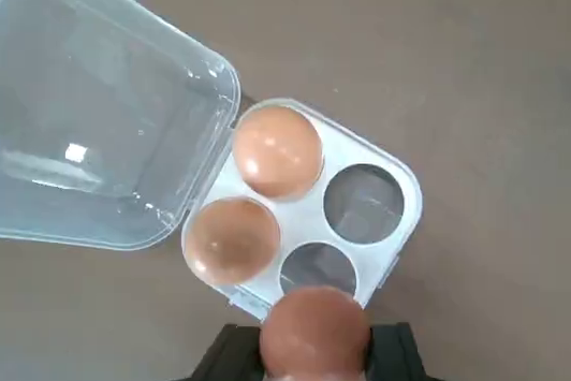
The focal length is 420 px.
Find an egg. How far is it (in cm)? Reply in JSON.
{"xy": [315, 342], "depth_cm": 12.0}
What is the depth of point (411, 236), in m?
0.24
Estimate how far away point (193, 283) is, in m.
0.25
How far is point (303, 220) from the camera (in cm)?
21.3
